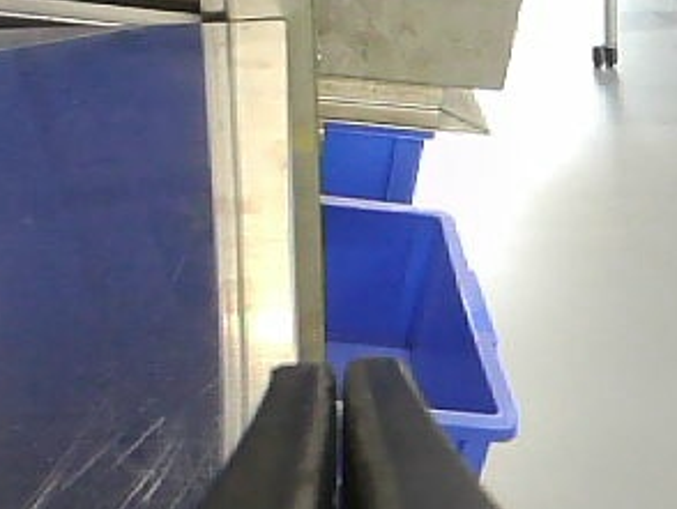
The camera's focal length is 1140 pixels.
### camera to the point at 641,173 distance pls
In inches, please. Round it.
around 81 in

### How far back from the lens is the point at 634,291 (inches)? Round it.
around 69 in

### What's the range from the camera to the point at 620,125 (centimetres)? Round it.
around 222 cm

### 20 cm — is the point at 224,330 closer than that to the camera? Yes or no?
no

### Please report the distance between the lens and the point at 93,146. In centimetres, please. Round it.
around 51 cm

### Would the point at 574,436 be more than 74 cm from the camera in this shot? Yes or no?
yes

